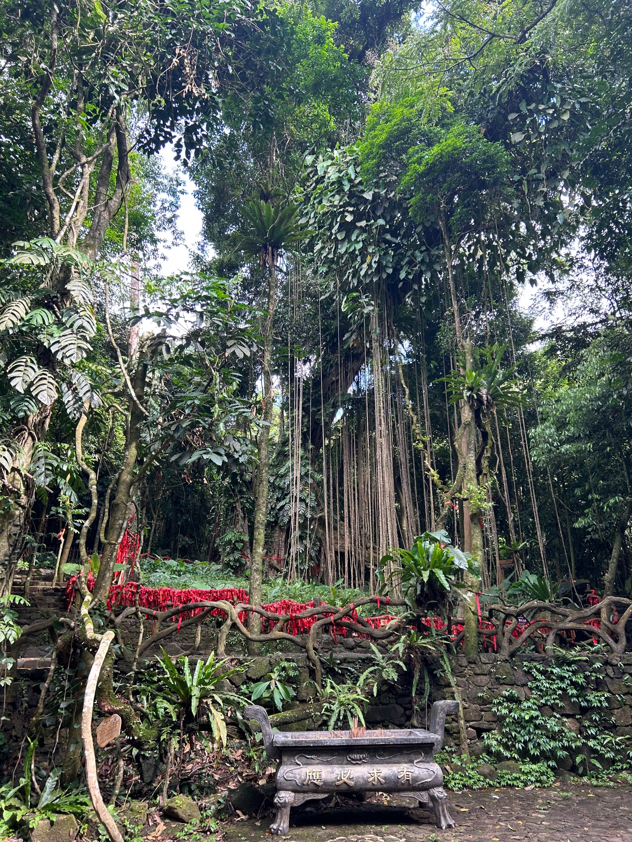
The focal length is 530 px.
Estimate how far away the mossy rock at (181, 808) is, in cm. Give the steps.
Edge pixels: (162, 810), (200, 810)
Real size ≈ 21.8 cm
Size in the image = 200 - 162 = 38 px
Distance from the camera = focal length * real size / size in the image = 530 * 21.8 / 38 = 304.1 cm
